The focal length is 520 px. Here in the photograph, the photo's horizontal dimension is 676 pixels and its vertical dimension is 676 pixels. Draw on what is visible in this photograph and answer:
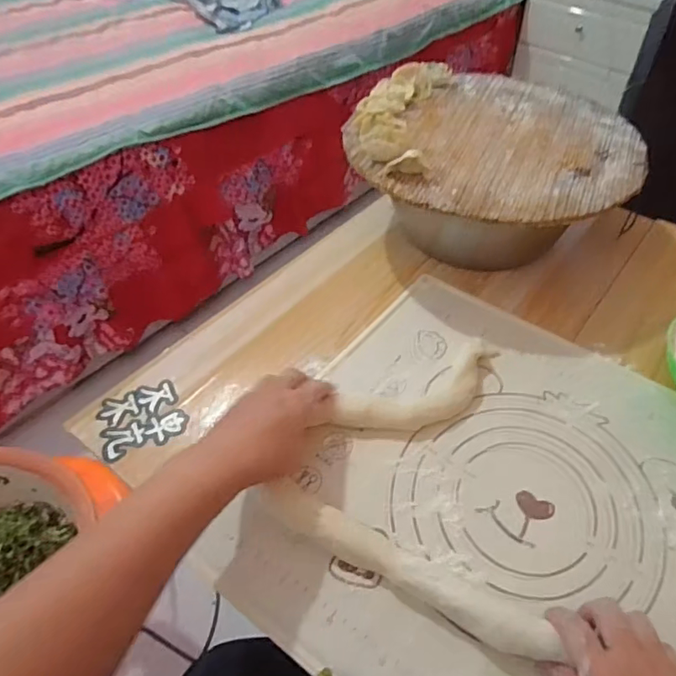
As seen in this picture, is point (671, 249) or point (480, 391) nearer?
point (480, 391)

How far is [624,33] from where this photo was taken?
1603 mm

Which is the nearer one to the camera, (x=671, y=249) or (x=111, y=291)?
(x=671, y=249)

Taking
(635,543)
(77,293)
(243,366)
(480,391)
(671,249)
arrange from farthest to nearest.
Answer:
(77,293) > (671,249) > (243,366) > (480,391) > (635,543)

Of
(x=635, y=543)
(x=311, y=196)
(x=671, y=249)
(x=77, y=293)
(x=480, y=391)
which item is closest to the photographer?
(x=635, y=543)

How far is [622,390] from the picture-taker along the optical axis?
494mm

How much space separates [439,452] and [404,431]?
3.9 centimetres

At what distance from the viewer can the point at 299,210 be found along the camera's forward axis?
140.4 centimetres

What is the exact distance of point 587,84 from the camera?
173.4 cm

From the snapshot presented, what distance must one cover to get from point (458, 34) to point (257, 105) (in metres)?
0.84

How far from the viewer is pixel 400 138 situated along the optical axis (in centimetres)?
58.0

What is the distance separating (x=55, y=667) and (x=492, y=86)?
78.1cm

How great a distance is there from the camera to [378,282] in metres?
0.64

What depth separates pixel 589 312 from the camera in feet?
1.92

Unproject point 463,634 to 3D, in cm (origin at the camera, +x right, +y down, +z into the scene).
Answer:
(9.5, 21.7, 36.6)

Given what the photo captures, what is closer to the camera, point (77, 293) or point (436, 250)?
point (436, 250)

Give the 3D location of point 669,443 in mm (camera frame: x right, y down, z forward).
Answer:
(322, 102, 454)

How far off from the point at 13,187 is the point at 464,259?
2.494ft

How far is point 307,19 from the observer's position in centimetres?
131.0

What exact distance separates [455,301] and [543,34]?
1.68 m

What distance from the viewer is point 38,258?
3.303ft

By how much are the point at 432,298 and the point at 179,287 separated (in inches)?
31.74

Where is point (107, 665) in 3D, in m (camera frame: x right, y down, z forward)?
(-0.128, 0.189, 0.318)
